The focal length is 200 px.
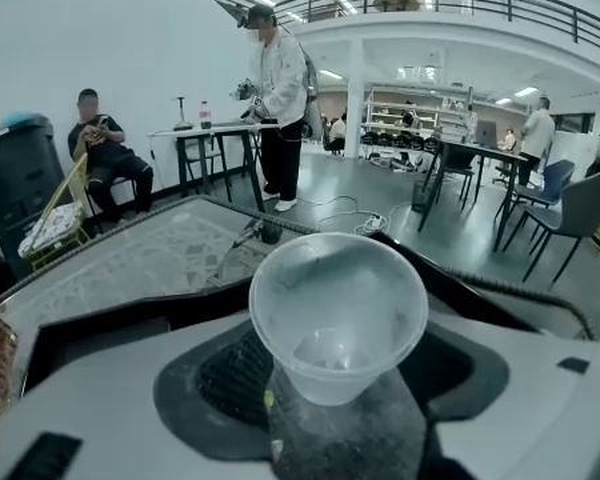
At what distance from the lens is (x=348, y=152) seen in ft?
12.022

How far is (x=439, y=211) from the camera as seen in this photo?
5.707 ft

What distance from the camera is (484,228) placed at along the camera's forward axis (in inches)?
56.55

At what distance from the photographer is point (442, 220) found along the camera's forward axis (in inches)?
62.73

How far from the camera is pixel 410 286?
2.87 inches

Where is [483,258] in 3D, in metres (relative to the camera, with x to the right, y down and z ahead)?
(1.312, 0.169, 1.119)

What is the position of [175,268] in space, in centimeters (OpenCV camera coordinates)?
(-15.0, 3.7, 22.9)

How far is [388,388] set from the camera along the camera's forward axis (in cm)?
10.9

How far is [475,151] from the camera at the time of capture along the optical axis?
0.959 metres

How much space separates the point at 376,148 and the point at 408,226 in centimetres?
288.1

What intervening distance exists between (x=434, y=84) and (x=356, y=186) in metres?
2.561

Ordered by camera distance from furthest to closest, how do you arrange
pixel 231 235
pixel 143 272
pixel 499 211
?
pixel 499 211, pixel 231 235, pixel 143 272

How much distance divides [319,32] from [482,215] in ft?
14.103

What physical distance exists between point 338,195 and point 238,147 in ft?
5.464

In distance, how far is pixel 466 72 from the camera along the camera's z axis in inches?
105.30

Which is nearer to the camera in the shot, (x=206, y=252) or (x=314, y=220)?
(x=206, y=252)

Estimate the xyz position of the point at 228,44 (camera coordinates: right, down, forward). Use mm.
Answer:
(-1051, -2538, 1928)

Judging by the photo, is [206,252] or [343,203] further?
[343,203]

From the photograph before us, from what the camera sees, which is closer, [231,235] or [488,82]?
[231,235]

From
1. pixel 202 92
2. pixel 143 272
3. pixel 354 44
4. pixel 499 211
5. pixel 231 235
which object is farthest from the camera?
pixel 354 44

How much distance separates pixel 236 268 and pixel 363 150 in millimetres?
4247

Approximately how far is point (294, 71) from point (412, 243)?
149.5cm

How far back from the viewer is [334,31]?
8.468 ft
